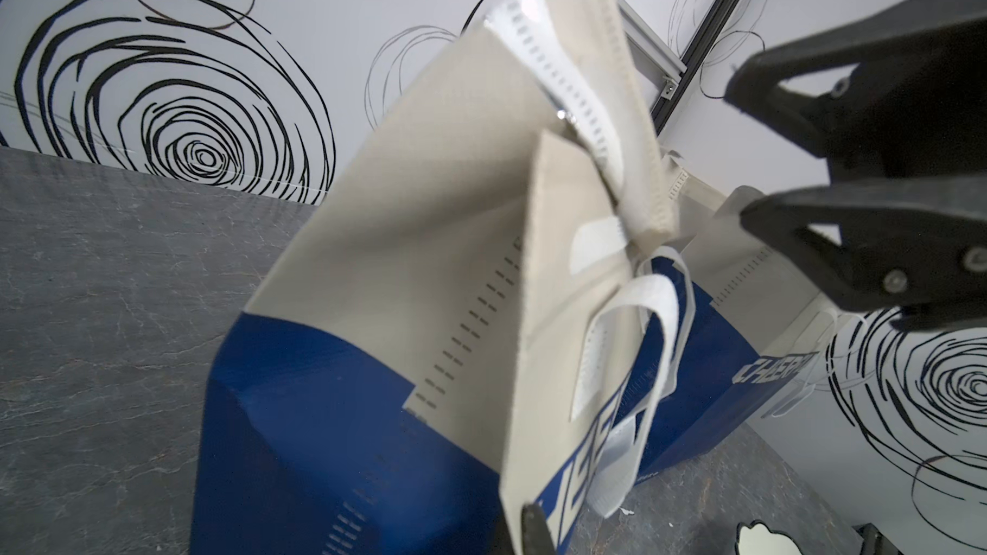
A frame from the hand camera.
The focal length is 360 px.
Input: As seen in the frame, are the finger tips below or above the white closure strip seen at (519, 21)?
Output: Below.
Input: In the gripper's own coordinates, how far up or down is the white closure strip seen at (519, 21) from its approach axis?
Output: 10.3 cm up.
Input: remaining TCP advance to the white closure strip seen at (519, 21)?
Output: Roughly 2.4 cm.
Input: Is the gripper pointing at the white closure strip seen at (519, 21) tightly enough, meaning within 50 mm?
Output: Nope.
